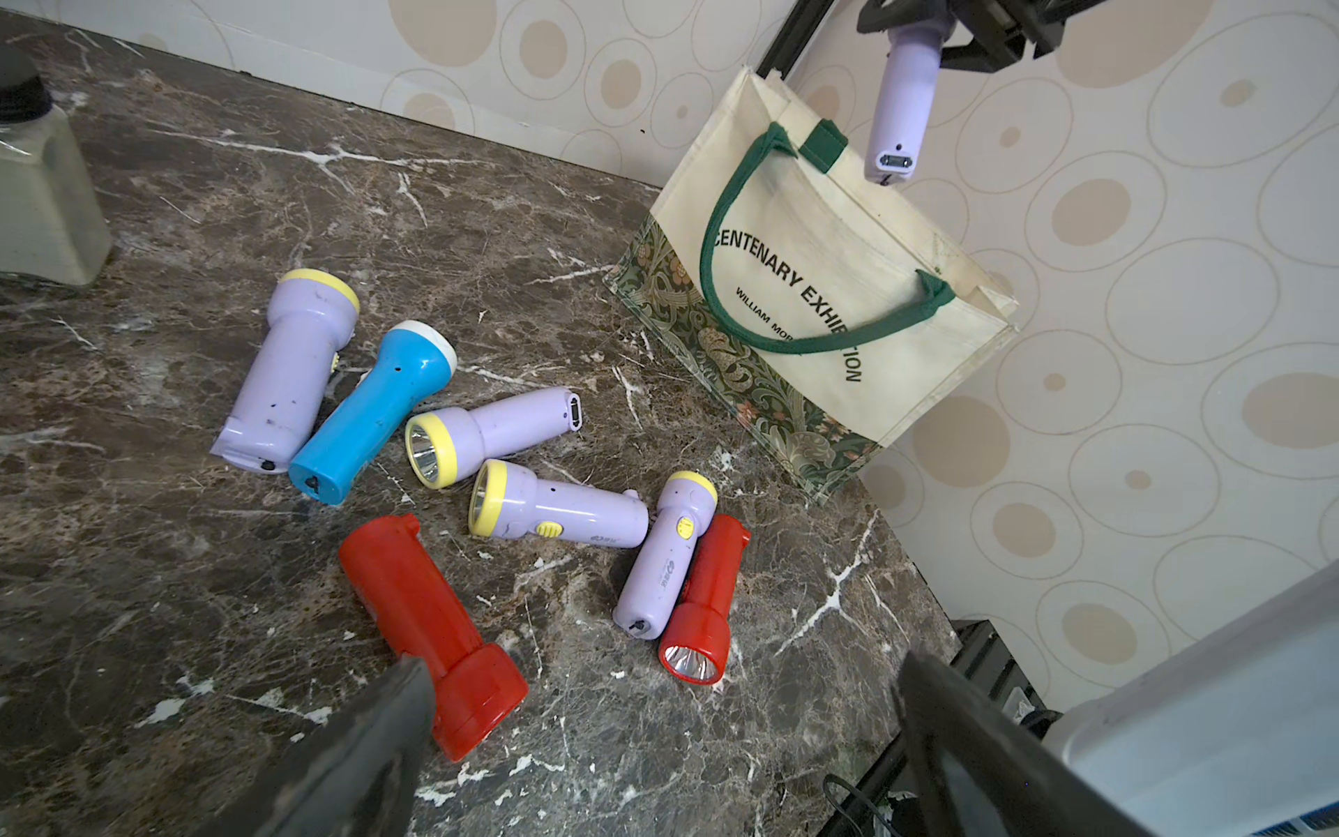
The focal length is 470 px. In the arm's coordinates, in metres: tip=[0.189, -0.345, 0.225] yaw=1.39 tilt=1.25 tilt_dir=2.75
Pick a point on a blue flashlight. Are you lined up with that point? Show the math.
Blue flashlight: at (415, 358)
Going straight down, the gripper lands at: (433, 789)
Offset right in the picture ≈ -0.083 m
Offset up in the picture ≈ 0.205 m
Picture right, in the arm's axes = (cos(yaw), sin(yaw)) = (cos(1.39), sin(1.39)) = (0.180, 0.984)
Picture up, in the arm's axes = (-sin(yaw), cos(yaw)) = (-0.984, 0.180)
Move = offset right × picture right + offset up × picture up = -0.083 × (0.180, 0.984) + 0.205 × (-0.984, 0.180) = (-0.217, -0.045) m
Goal = tip + move = (0.189, -0.345) + (-0.217, -0.045) = (-0.028, -0.390) m
Length of the move = √((-0.217)² + (-0.045)²) = 0.222 m
Lined up (within 0.02 m)? 0.222 ≥ 0.02, so no
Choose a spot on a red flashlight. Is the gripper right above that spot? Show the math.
Red flashlight: at (411, 602)
Going straight down, the gripper lands at: (433, 789)
Offset right in the picture ≈ -0.039 m
Offset up in the picture ≈ 0.068 m
Picture right, in the arm's axes = (cos(yaw), sin(yaw)) = (cos(1.39), sin(1.39)) = (0.180, 0.984)
Picture up, in the arm's axes = (-sin(yaw), cos(yaw)) = (-0.984, 0.180)
Move = offset right × picture right + offset up × picture up = -0.039 × (0.180, 0.984) + 0.068 × (-0.984, 0.180) = (-0.074, -0.026) m
Goal = tip + move = (0.189, -0.345) + (-0.074, -0.026) = (0.115, -0.371) m
Length of the move = √((-0.074)² + (-0.026)²) = 0.078 m
Lined up (within 0.02 m)? 0.078 ≥ 0.02, so no
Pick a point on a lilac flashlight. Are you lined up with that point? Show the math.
Lilac flashlight: at (314, 303)
Going straight down, the gripper lands at: (433, 789)
Offset right in the picture ≈ -0.147 m
Offset up in the picture ≈ 0.217 m
Picture right, in the arm's axes = (cos(yaw), sin(yaw)) = (cos(1.39), sin(1.39)) = (0.180, 0.984)
Picture up, in the arm's axes = (-sin(yaw), cos(yaw)) = (-0.984, 0.180)
Move = offset right × picture right + offset up × picture up = -0.147 × (0.180, 0.984) + 0.217 × (-0.984, 0.180) = (-0.240, -0.106) m
Goal = tip + move = (0.189, -0.345) + (-0.240, -0.106) = (-0.051, -0.451) m
Length of the move = √((-0.240)² + (-0.106)²) = 0.262 m
Lined up (within 0.02 m)? 0.262 ≥ 0.02, so no
